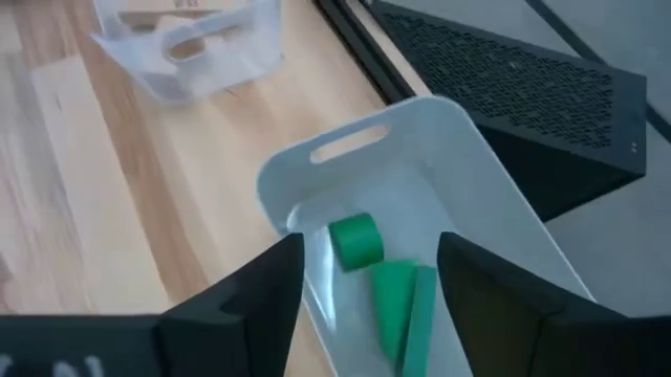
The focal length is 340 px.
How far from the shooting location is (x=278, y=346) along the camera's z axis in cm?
7.7

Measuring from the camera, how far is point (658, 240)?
106.0cm

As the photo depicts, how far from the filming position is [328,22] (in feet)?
1.099

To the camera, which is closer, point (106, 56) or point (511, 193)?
point (511, 193)

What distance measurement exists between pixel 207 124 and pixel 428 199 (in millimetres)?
196

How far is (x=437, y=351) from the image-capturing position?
0.753 ft

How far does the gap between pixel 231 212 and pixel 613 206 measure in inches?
50.53

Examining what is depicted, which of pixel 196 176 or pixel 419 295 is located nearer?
pixel 419 295

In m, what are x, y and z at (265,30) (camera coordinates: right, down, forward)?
(-0.060, -0.129, 0.272)

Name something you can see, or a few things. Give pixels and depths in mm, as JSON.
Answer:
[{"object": "short cylinder", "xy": [354, 240], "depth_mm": 229}]

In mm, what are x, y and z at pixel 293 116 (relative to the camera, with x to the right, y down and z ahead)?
(-40, -63, 294)

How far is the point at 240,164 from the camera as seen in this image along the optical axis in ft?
0.900

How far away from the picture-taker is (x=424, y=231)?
0.261 m

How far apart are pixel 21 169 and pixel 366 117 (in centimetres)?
27.6

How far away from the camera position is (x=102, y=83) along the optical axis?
29.6 cm

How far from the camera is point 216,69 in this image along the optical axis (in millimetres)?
277

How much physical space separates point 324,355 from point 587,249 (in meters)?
1.109

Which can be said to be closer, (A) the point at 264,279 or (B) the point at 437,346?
(A) the point at 264,279
